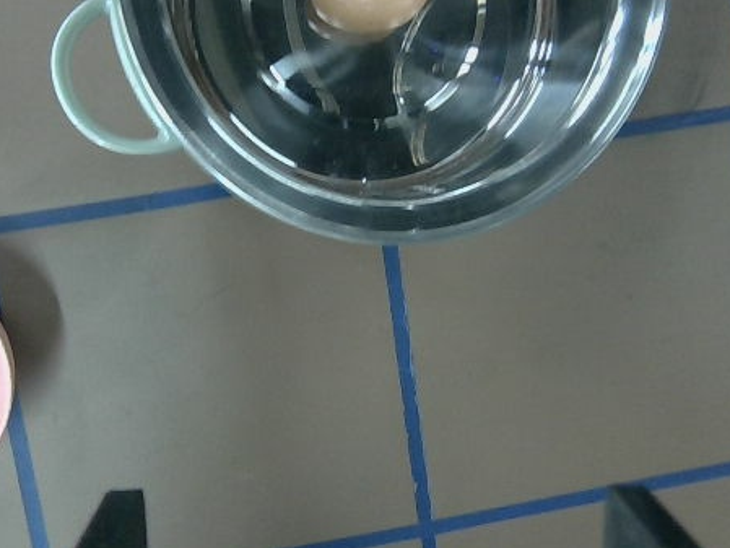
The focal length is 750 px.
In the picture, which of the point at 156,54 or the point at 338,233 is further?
the point at 338,233

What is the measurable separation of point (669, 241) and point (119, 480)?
378mm

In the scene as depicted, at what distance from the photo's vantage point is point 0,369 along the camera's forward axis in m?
0.396

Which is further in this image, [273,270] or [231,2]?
[273,270]

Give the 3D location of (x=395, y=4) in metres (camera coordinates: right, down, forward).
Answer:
(0.015, -0.135, 0.370)

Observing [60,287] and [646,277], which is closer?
[60,287]

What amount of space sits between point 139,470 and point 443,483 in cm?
19.3

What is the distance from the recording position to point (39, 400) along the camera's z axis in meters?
0.444

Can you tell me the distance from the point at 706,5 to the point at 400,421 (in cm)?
32.4

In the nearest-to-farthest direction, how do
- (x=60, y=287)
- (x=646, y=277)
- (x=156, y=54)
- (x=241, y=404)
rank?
1. (x=156, y=54)
2. (x=60, y=287)
3. (x=241, y=404)
4. (x=646, y=277)

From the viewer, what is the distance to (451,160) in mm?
395

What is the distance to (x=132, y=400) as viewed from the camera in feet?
1.490

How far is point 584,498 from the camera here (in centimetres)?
51.8

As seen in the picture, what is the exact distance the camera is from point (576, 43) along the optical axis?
365mm

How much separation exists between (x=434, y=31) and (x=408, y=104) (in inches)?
1.65

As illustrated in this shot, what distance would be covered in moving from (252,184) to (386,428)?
8.76 inches

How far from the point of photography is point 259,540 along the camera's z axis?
19.05 inches

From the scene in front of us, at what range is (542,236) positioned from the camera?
482 mm

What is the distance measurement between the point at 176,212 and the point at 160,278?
4.1 cm

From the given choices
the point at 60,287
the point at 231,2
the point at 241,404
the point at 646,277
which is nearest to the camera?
the point at 231,2

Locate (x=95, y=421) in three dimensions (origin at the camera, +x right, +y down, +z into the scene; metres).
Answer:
(-0.164, 0.090, 0.452)

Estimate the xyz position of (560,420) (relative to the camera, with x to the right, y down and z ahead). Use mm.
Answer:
(126, 95, 505)

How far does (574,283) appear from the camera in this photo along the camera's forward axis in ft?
1.612
